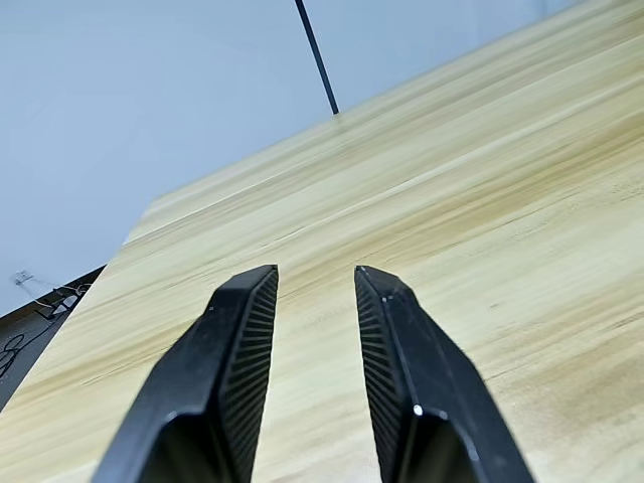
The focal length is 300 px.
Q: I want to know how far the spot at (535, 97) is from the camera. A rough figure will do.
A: 16 in
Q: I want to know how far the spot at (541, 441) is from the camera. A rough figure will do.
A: 6 in
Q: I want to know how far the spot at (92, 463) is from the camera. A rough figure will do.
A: 9 in
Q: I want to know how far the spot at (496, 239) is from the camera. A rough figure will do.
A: 10 in
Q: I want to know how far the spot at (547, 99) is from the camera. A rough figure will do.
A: 16 in
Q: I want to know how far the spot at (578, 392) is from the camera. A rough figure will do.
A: 6 in
